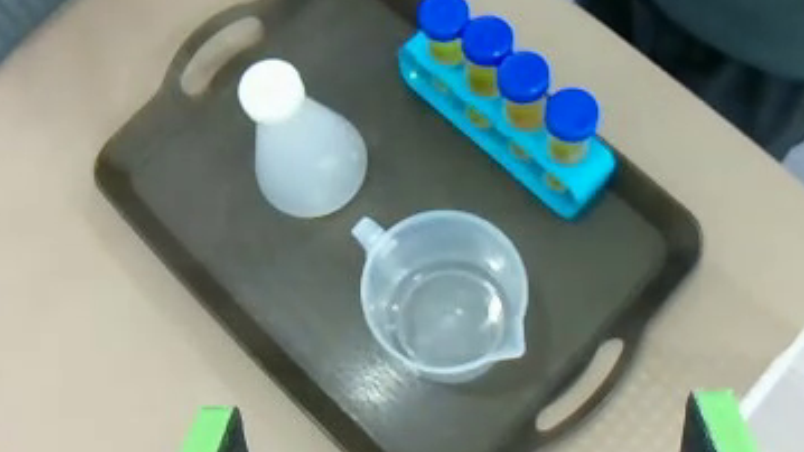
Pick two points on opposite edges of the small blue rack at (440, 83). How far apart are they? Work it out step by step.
True size ≈ 17.4 cm
Edges: (407, 40), (596, 191)
Apparent size = sqrt((596 - 407)^2 + (191 - 40)^2) = 242 px
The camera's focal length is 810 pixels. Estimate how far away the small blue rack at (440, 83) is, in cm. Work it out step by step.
Distance = focal length * true size / apparent size = 810 * 17.4 / 242 = 58.2 cm
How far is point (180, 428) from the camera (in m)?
0.55
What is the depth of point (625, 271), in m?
0.58
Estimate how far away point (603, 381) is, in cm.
52.2
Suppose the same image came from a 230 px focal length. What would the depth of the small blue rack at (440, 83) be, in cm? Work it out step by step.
Distance = focal length * true size / apparent size = 230 * 17.4 / 242 = 16.5 cm
